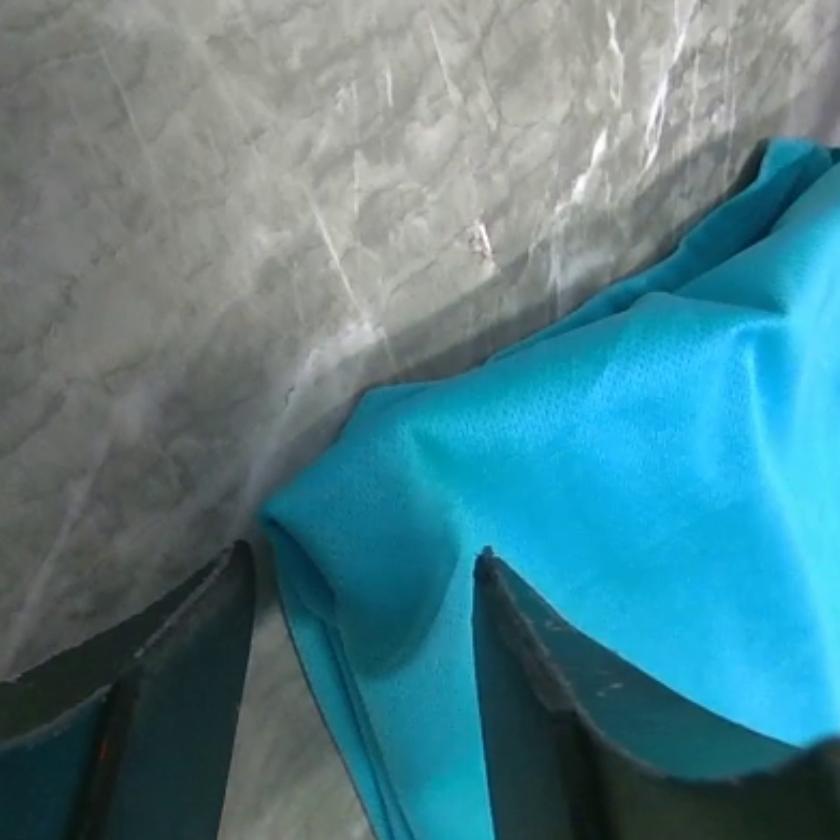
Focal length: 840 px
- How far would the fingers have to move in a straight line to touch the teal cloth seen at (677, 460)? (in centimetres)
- About 7.9 cm
